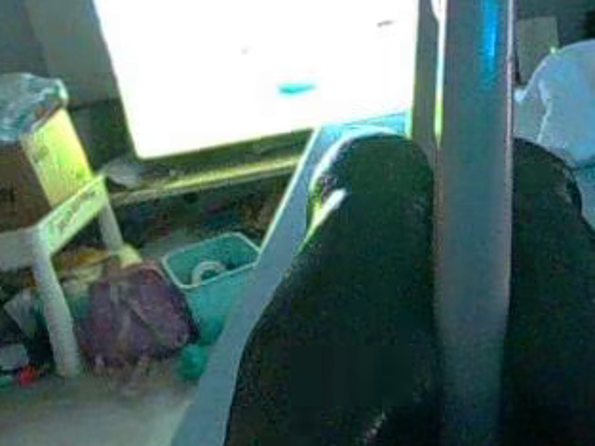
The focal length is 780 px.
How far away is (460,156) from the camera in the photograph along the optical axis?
0.211 ft

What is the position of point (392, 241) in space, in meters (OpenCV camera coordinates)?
(0.008, 0.002, 0.068)

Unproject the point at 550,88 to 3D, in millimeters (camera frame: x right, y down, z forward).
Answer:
(167, -89, 489)

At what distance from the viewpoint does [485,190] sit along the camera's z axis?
6.4 cm

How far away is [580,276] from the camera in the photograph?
0.064 metres

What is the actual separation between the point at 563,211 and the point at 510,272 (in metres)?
0.011

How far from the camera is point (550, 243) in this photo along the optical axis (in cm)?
6.7

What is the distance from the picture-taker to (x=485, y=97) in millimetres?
64

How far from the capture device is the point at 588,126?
1.492 feet

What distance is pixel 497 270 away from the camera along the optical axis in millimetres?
63

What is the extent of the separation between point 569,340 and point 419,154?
28 millimetres

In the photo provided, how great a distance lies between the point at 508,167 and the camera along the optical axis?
65 millimetres

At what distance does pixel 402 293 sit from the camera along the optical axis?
0.064 meters

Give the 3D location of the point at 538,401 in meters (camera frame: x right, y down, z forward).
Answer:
(0.018, 0.013, 0.058)
